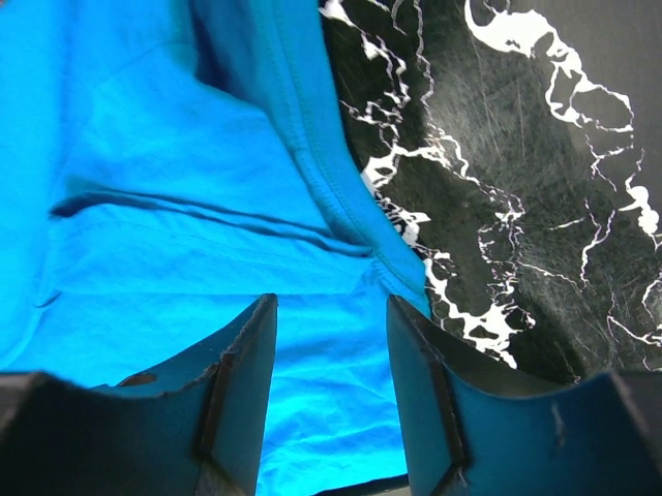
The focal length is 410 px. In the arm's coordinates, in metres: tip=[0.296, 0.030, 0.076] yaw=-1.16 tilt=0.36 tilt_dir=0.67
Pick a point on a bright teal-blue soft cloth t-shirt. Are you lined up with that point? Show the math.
Bright teal-blue soft cloth t-shirt: at (180, 185)
Going straight down, the gripper lands at: (344, 227)
Error right in the picture ≈ -0.082 m
Error up in the picture ≈ 0.020 m
Picture right, in the arm's axes = (cos(yaw), sin(yaw)) = (cos(-1.16), sin(-1.16)) = (0.399, -0.917)
Picture up, in the arm's axes = (-sin(yaw), cos(yaw)) = (0.917, 0.399)
Move = error right · picture right + error up · picture up = -0.082 · (0.399, -0.917) + 0.020 · (0.917, 0.399) = (-0.014, 0.083) m
Target = tip + move = (0.296, 0.030) + (-0.014, 0.083) = (0.282, 0.113) m
Length of the move = √((-0.014)² + 0.083²) = 0.084 m
Lined up (within 0.02 m)? 0.084 ≥ 0.02, so no
